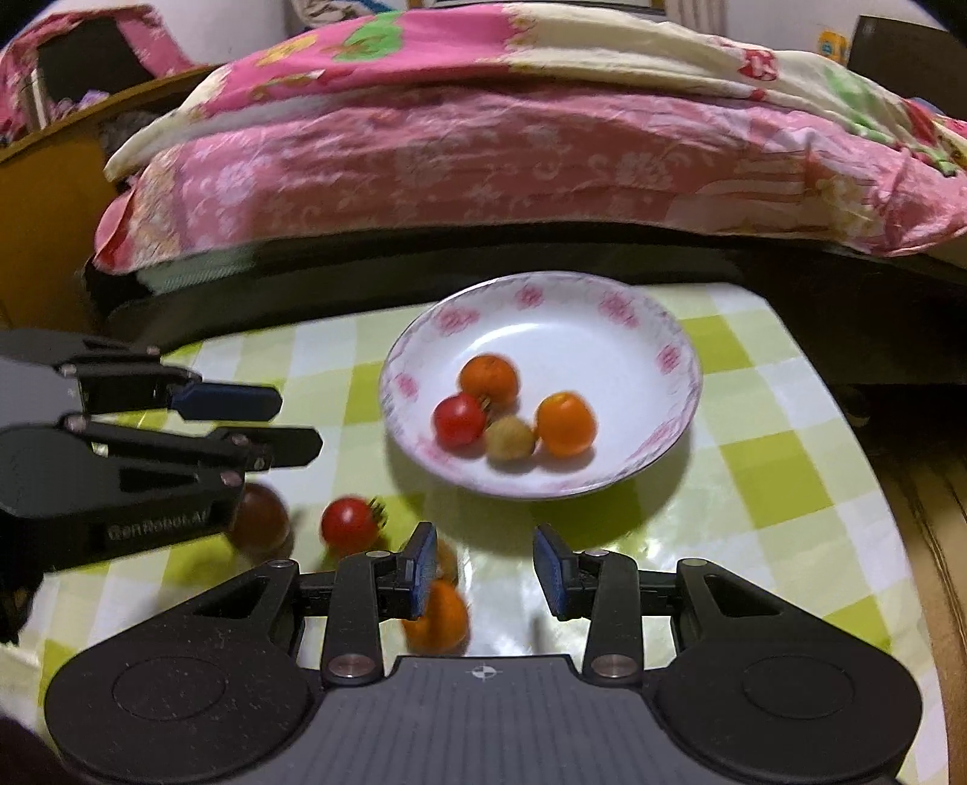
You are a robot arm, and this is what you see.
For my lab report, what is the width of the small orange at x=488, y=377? I'd estimate 3.4 cm.
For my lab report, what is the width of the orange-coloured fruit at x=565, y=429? I'd estimate 3.0 cm.
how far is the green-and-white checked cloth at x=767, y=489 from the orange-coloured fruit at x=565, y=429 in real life Somewhere around 12.0 cm.
